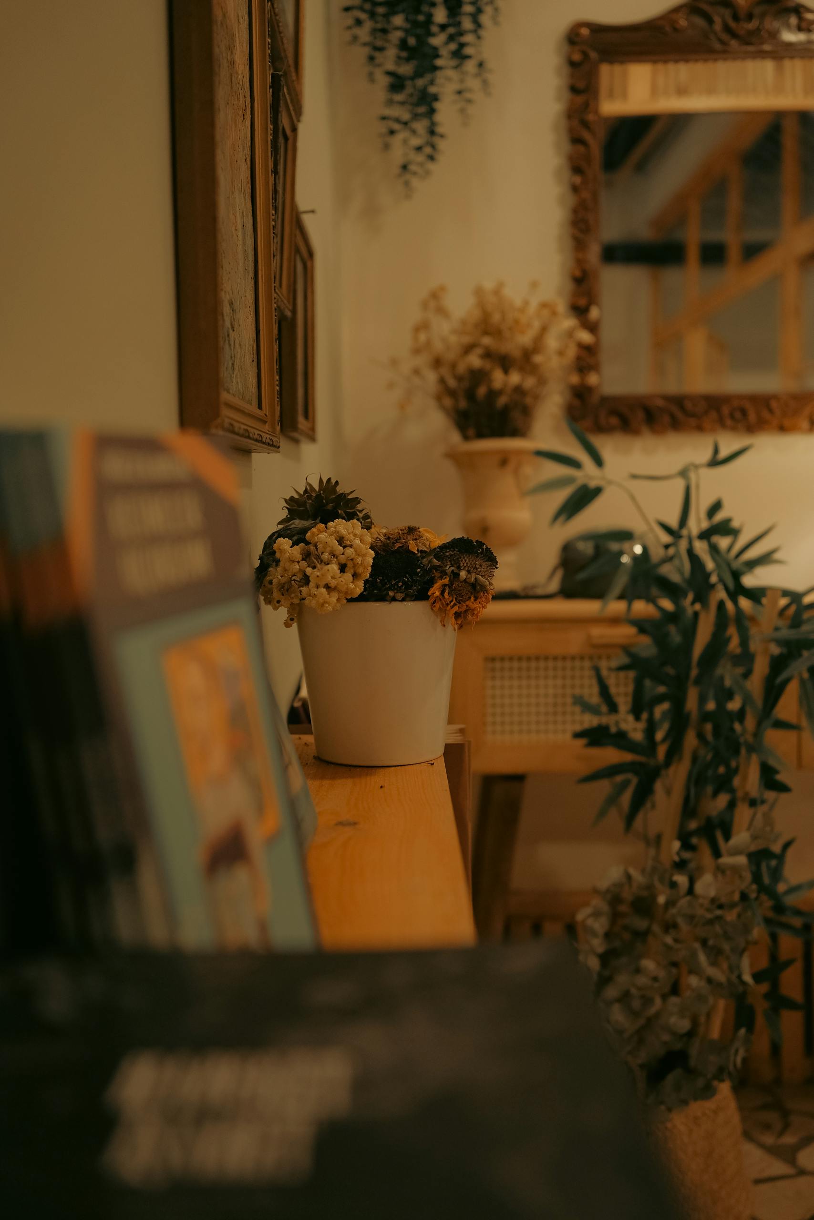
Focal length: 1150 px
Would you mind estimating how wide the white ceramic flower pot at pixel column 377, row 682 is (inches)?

Looks like 5.0 inches.

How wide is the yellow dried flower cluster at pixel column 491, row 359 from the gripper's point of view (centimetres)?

I'd estimate 33.9 centimetres.

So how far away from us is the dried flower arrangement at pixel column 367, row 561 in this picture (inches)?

37.7 inches, roughly.

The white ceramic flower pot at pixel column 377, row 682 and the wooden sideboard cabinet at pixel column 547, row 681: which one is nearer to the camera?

Pretty sure it's the white ceramic flower pot.

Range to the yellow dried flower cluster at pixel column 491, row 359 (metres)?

About 2.045 metres from the camera.

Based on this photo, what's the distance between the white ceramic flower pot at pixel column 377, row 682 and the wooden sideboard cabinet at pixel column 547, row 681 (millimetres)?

My estimate is 894 millimetres.

